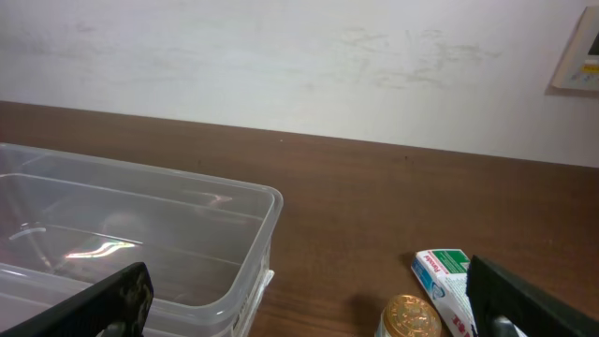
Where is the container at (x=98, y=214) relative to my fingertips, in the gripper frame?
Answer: Left: 21.9 centimetres; down: 11.4 centimetres; forward: 20.7 centimetres.
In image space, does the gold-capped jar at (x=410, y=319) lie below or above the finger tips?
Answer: Below.
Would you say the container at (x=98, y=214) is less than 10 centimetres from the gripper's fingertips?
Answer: No.
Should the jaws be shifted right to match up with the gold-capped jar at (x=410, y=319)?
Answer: Yes.
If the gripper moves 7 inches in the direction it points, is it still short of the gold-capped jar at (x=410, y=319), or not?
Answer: No.
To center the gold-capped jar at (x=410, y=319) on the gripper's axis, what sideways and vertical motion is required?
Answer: Right: 8.2 centimetres; down: 12.1 centimetres.
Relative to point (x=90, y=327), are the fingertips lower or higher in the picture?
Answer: Higher.
